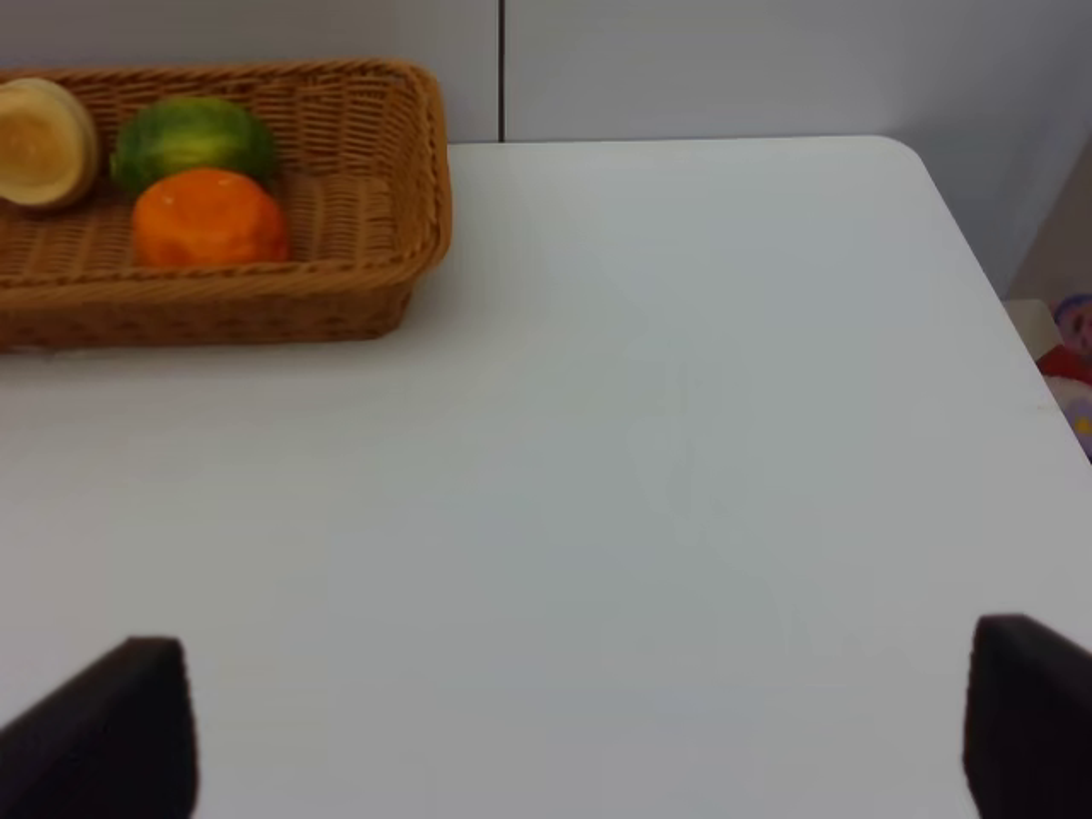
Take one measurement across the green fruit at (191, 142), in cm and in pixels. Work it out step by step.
Actual span ≈ 8.2 cm
Edges: (114, 150), (272, 135)
Span in the image = √((272 − 114)² + (150 − 135)²) = 159 px
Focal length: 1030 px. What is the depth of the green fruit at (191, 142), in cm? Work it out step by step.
Depth = focal length × actual span / span in the image = 1030 × 8.2 / 159 = 53.1 cm
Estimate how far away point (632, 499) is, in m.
0.47
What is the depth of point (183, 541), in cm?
45.2
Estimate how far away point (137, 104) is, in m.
0.58
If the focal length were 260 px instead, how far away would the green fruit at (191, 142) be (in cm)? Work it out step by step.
Depth = focal length × actual span / span in the image = 260 × 8.2 / 159 = 13.4 cm
